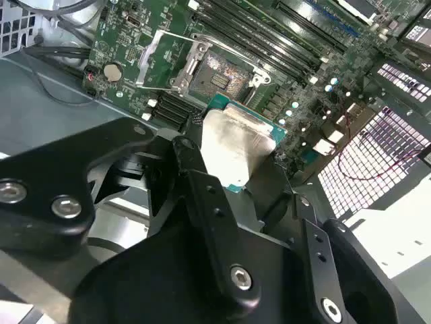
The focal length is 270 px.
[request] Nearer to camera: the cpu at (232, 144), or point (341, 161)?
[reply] the cpu at (232, 144)
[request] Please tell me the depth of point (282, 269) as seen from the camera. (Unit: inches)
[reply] about 3.1in
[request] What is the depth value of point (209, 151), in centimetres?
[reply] about 14.0cm
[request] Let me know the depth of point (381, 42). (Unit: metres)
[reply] about 0.221m
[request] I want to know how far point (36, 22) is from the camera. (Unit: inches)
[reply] about 11.3in
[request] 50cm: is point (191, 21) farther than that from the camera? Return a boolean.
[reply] false
